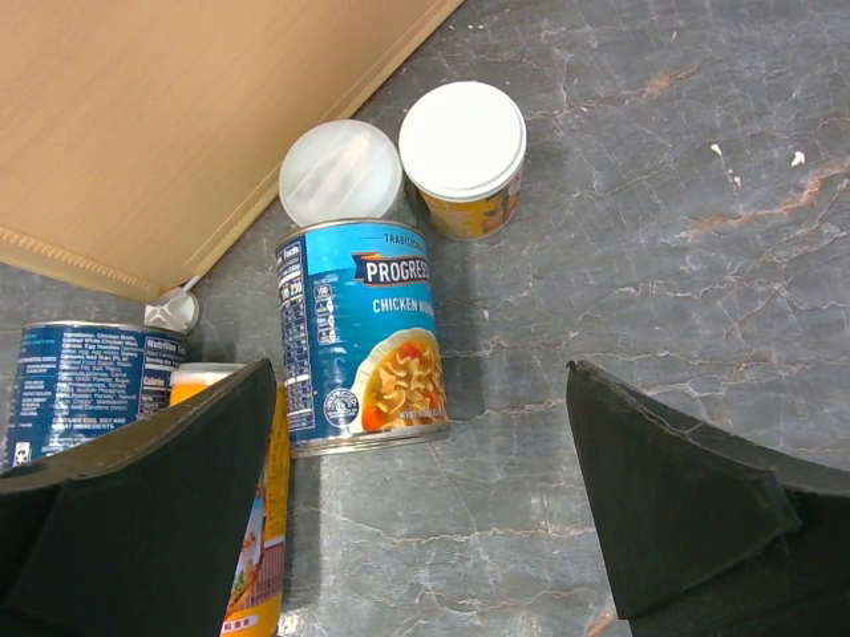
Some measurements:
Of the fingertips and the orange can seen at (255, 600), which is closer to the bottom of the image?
the orange can seen at (255, 600)
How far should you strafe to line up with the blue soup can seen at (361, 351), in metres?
left by 0.027 metres
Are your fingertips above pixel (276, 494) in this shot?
yes
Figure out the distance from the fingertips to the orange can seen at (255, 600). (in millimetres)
about 185 millimetres
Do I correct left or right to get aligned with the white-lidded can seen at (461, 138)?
right
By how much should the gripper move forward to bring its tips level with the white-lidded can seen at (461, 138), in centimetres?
about 15.9 centimetres
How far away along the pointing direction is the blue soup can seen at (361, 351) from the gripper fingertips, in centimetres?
about 6.0 centimetres
